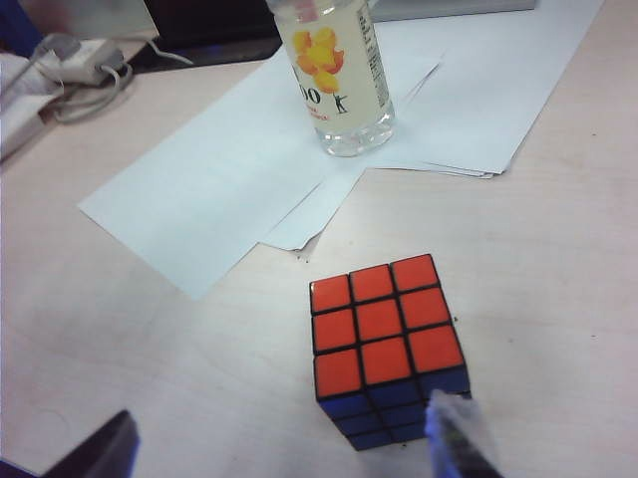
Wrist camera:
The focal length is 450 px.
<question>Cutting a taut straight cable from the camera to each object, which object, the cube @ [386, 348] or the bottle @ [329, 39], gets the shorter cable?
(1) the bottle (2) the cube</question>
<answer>2</answer>
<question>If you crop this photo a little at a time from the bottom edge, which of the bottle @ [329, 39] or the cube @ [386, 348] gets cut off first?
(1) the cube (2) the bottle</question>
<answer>1</answer>
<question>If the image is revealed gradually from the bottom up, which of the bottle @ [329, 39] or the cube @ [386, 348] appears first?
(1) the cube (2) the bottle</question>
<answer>1</answer>
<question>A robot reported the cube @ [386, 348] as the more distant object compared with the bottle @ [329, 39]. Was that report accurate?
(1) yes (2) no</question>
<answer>2</answer>
